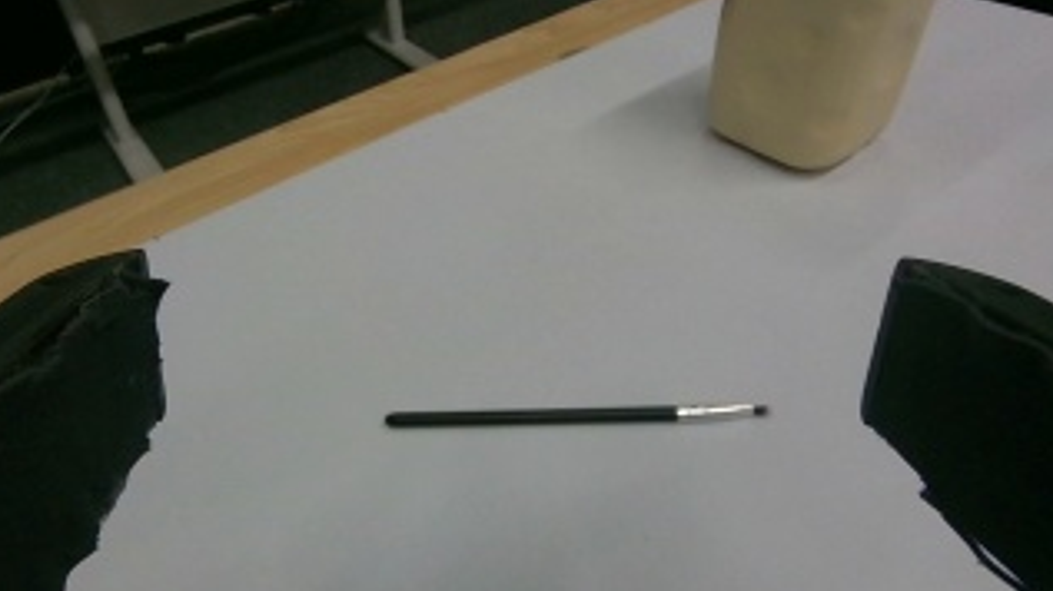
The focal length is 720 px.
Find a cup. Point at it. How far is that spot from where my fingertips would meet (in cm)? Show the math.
Where the fingertips would meet: at (507, 304), depth ≈ 11.4 cm
Cup: at (788, 87), depth ≈ 37.2 cm
Ahead = object depth − fingertip depth = 37.2 − 11.4 = 25.8 cm
Right of the fingertips ≈ 16.8 cm
Down from the fingertips ≈ -9.5 cm
Straight-line distance = √(ahead² + right² + down²) = √(25.8² + 16.8² + (-9.5)²) = 32.2 cm
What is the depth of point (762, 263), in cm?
34.8
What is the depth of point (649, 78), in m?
0.496
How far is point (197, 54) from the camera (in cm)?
210.4
